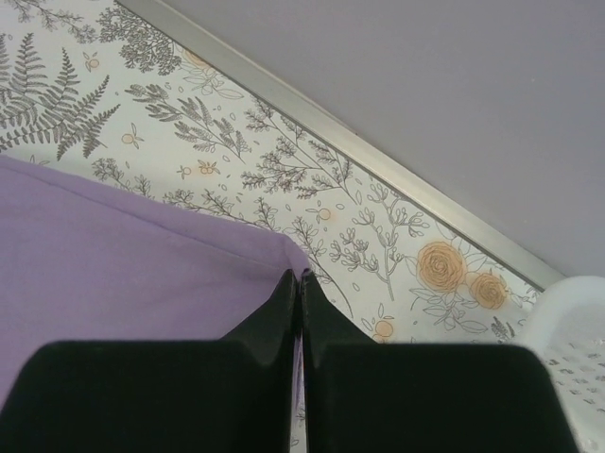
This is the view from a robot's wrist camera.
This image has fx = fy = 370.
- What's the camera depth reading for point x=207, y=148 (centimeters)?
- 28 centimeters
- What's the depth of point x=186, y=176 in this frame (centimeters)?
- 28 centimeters
- Distance between point x=47, y=215 and point x=207, y=148 please
(Unit: centimeters)
- 12 centimeters
- In this picture, how far from the camera is point x=47, y=215 (centimeters)?
- 27 centimeters
- what is distance between point x=186, y=176 and point x=242, y=174
(Unit: centimeters)
- 4 centimeters
